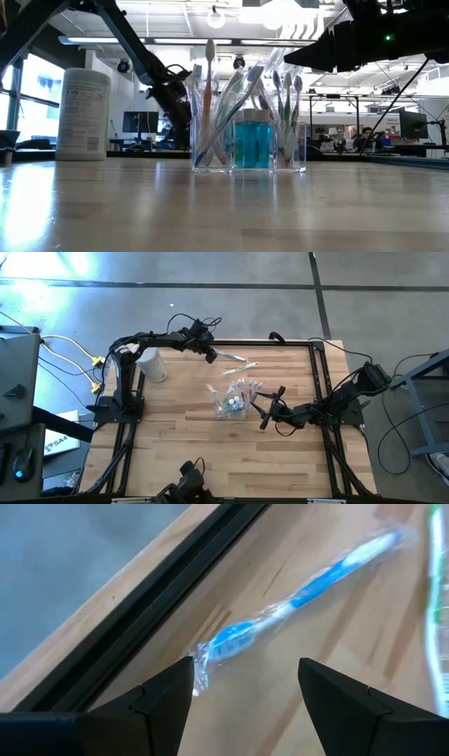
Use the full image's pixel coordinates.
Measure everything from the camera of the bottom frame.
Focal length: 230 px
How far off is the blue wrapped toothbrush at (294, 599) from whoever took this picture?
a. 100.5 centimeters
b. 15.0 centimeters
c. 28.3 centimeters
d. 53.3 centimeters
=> b
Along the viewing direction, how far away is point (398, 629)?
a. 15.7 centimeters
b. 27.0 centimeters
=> a
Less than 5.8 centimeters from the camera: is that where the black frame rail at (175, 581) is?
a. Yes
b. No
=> b
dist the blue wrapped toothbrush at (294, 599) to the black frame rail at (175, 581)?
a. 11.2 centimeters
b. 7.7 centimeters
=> b
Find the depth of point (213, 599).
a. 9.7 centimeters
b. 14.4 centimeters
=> b
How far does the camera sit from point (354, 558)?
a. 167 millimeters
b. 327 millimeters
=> a
